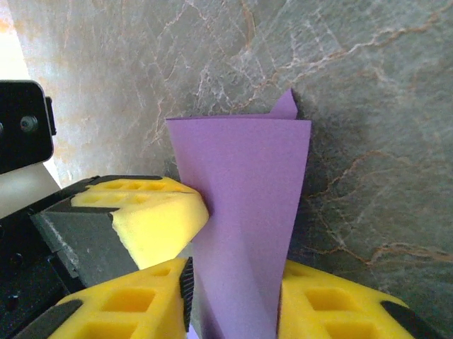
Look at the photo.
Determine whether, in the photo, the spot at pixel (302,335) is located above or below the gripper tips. below
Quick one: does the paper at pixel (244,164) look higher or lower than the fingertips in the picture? higher
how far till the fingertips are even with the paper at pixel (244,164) 2.3 cm
